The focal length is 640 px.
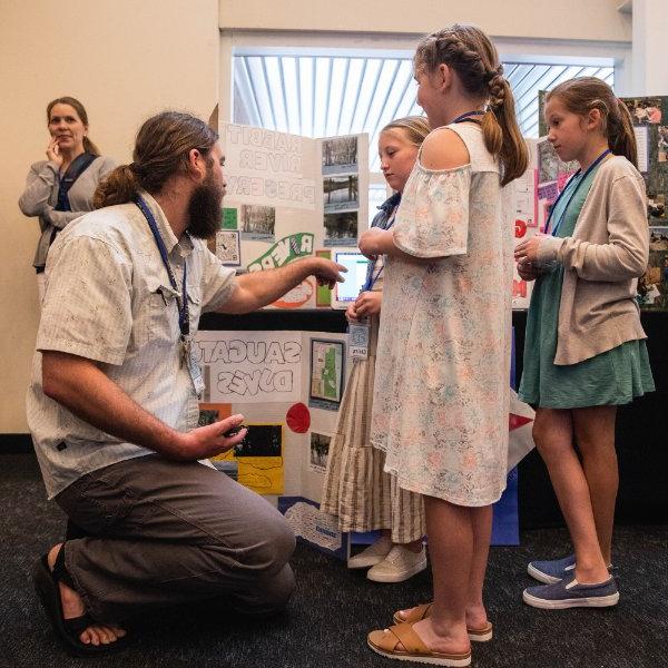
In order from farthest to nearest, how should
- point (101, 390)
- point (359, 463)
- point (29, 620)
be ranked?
point (359, 463) > point (29, 620) > point (101, 390)

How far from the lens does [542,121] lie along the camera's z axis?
2.17m

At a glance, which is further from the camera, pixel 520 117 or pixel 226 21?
pixel 520 117

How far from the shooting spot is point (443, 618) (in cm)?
120

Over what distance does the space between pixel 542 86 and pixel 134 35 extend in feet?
10.1

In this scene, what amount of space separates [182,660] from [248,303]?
857mm

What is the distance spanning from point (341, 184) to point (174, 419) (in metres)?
1.02

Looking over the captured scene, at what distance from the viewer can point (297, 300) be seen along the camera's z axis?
2.05m

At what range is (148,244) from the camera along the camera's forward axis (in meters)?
1.32

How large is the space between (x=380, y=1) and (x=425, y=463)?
2.96 metres

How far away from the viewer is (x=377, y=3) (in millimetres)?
3352

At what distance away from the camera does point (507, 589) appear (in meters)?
1.57

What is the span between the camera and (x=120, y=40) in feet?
10.7

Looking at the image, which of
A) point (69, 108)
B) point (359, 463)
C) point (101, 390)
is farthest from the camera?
point (69, 108)

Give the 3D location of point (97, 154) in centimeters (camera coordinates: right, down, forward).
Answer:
(-110, -84, 297)

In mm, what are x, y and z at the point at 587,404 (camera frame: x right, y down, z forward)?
(589, 164, 1484)

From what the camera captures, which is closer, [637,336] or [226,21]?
[637,336]

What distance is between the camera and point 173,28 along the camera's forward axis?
3.28m

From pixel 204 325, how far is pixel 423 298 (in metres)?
0.91

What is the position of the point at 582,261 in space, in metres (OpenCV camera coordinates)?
(0.55, -0.16, 1.42)

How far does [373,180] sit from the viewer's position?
10.1 ft

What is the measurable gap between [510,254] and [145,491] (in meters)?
0.84

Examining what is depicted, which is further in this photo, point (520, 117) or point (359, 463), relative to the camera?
point (520, 117)
